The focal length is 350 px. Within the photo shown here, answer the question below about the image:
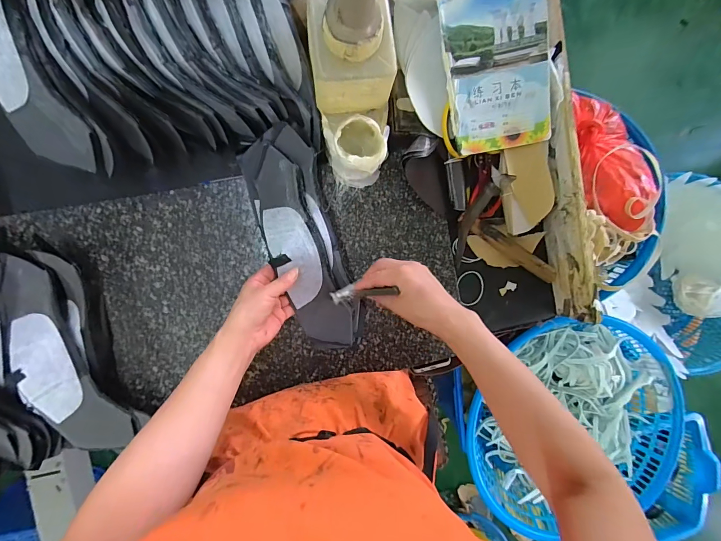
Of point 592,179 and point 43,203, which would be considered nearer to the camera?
point 43,203

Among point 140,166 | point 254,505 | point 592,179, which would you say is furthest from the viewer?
point 592,179

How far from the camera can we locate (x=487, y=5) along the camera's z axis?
18.27 inches

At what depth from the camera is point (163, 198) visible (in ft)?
1.661

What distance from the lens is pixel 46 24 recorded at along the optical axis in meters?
0.372

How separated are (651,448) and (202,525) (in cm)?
105.4

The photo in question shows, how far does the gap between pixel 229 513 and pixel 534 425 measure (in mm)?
284

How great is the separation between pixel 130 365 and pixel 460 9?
684mm

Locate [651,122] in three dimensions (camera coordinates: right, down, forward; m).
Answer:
(1.229, -0.625, 1.473)

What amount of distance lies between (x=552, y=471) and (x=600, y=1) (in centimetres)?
162.5

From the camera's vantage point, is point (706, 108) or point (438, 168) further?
point (706, 108)

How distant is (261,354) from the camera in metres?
0.539

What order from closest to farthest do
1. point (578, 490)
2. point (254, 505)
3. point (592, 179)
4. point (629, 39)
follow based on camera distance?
1. point (254, 505)
2. point (578, 490)
3. point (592, 179)
4. point (629, 39)

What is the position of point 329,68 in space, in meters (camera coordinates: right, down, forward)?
(-0.037, -0.245, 0.422)

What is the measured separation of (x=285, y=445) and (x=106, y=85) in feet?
1.493

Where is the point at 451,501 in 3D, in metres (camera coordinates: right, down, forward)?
(0.340, 0.866, 1.308)

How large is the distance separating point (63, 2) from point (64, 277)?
0.316 metres

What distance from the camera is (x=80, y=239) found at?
1.639 feet

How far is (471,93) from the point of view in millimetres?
495

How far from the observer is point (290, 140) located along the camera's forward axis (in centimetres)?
49.1

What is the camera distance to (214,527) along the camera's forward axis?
0.189 meters

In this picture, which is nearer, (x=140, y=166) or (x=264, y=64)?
(x=264, y=64)

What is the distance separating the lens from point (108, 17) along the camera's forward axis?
0.383 metres
